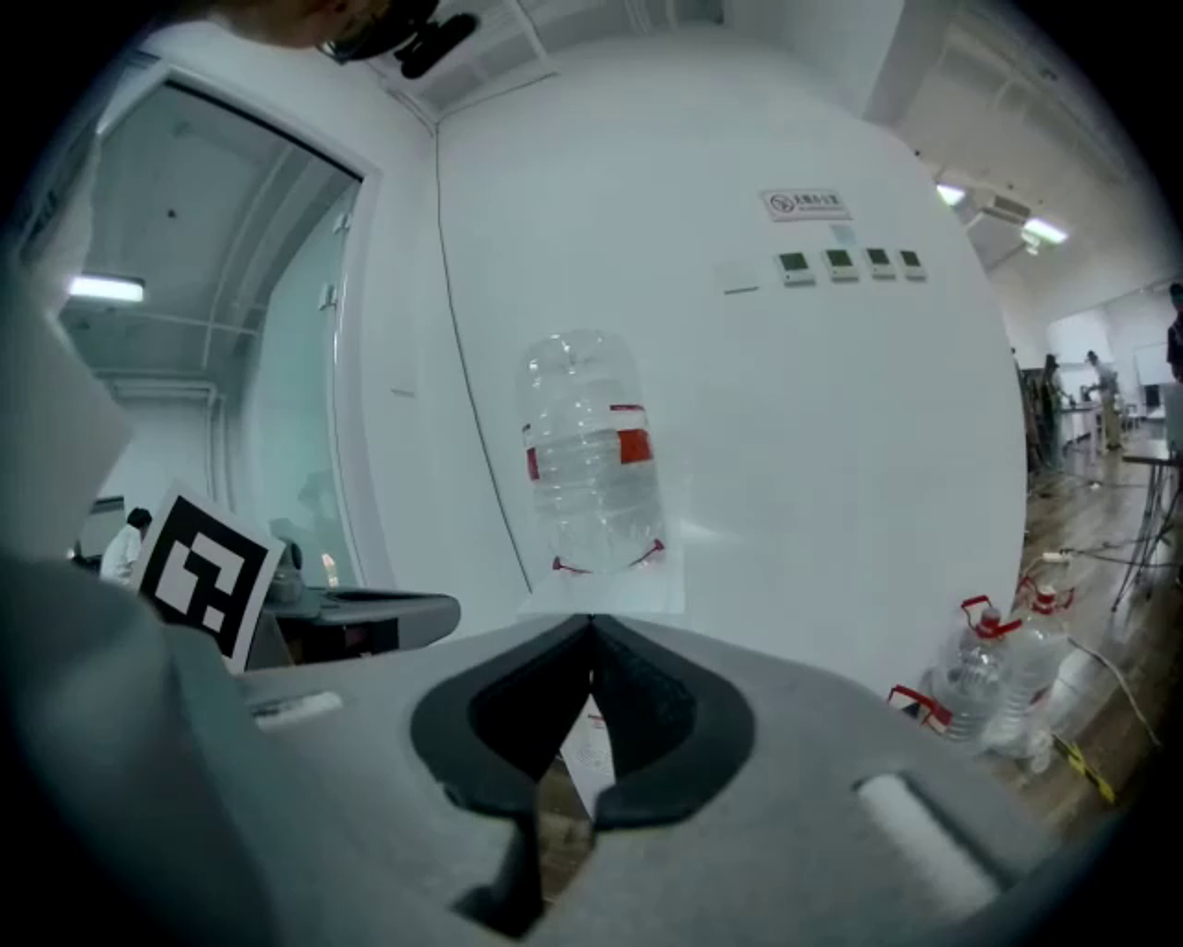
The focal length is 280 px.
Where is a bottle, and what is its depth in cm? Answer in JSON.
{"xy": [588, 452], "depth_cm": 46.0}
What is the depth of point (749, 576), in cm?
61.6
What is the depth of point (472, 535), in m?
0.81
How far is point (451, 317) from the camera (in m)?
0.78
